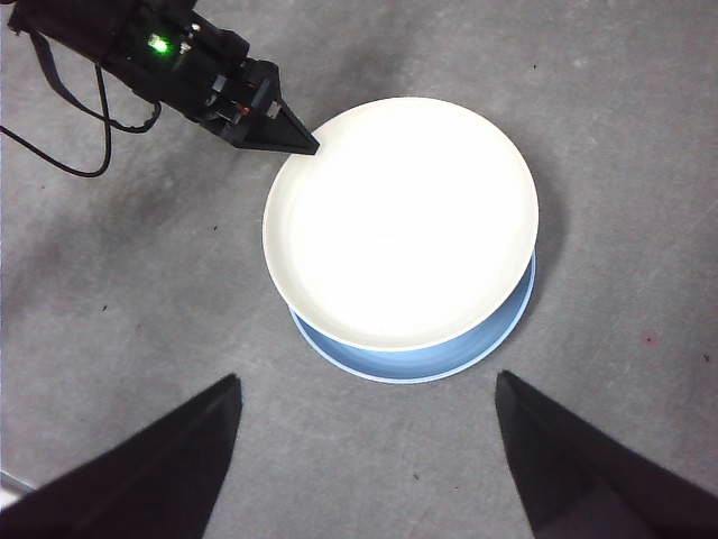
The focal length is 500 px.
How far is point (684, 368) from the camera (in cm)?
35.3
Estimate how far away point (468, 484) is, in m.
0.35
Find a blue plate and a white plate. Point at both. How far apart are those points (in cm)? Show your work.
Blue plate: at (438, 362), depth ≈ 37.3 cm
White plate: at (399, 230), depth ≈ 40.8 cm
Gap across the image ≈ 10.3 cm
Depth gap = 40.8 − 37.3 = 3.5 cm
Total distance = √(gap across the image² + depth gap²) = √(10.3² + 3.5²) = 10.9 cm
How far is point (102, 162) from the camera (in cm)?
53.9
